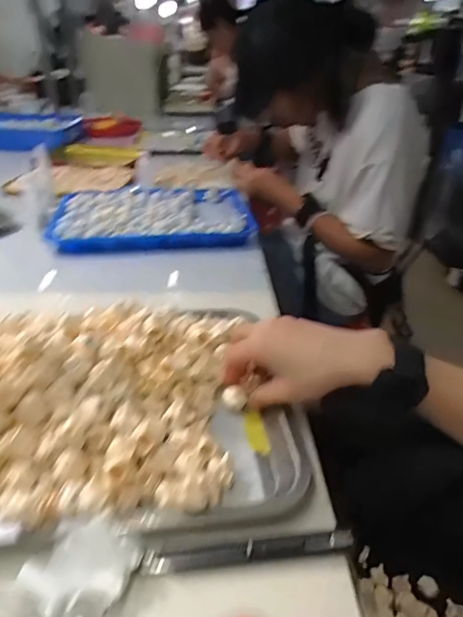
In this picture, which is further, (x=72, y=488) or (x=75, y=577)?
(x=72, y=488)

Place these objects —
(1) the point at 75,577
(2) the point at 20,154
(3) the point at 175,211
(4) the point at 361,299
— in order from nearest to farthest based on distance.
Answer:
1. (1) the point at 75,577
2. (3) the point at 175,211
3. (4) the point at 361,299
4. (2) the point at 20,154

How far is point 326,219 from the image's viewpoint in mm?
880

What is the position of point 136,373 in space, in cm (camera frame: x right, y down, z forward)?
(-8.0, 5.5, 37.9)

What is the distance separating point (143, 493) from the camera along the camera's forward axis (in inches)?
12.10

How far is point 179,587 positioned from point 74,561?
0.210 ft

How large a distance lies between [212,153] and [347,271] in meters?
0.398

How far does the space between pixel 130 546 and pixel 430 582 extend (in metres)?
0.397

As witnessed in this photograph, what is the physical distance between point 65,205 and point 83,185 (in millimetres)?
209

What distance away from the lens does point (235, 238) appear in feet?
2.259

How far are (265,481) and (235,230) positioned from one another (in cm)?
45.4

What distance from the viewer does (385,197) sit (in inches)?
36.58

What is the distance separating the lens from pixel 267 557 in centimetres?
28.3

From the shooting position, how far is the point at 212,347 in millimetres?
430

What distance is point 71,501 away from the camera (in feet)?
0.948

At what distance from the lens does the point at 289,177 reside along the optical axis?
1182mm

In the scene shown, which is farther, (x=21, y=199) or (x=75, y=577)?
(x=21, y=199)

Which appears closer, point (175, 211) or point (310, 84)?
point (175, 211)

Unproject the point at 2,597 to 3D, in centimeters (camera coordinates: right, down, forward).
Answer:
(-13.0, 16.4, 25.5)

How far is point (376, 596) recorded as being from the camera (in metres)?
0.490

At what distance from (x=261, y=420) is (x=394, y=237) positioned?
0.569m

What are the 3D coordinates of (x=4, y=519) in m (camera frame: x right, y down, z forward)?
(-0.139, 0.129, 0.276)

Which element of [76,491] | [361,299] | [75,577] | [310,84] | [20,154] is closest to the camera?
[75,577]
